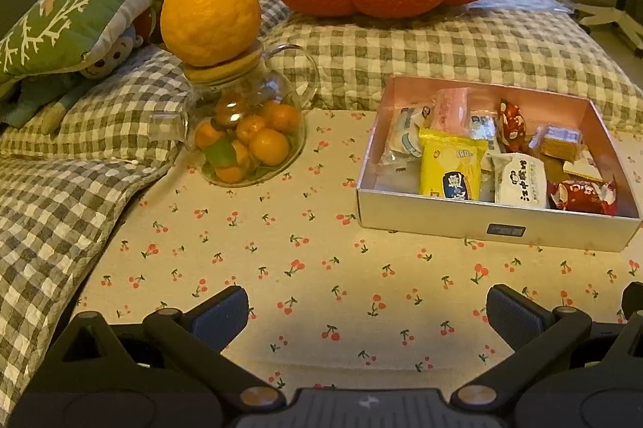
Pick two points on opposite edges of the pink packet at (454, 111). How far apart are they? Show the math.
True span ≈ 3.6 cm
Edge pixels: (432, 111), (467, 111)
Apparent span = 467 − 432 = 35 px
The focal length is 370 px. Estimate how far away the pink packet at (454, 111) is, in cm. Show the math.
Distance from the camera = focal length × true span / apparent span = 370 × 3.6 / 35 = 38.1 cm
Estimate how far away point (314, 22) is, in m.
0.483
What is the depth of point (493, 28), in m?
0.457
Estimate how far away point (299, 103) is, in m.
0.403
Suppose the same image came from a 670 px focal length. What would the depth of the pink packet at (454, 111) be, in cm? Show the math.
Distance from the camera = focal length × true span / apparent span = 670 × 3.6 / 35 = 68.9 cm
